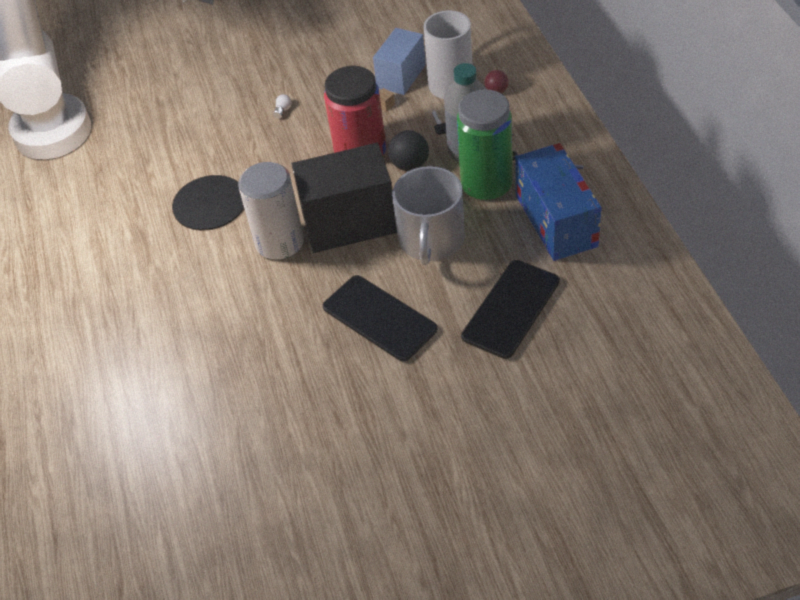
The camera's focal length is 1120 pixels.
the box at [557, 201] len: 0.5 feet
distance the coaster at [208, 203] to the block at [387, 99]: 1.0 feet
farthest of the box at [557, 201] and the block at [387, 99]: The block
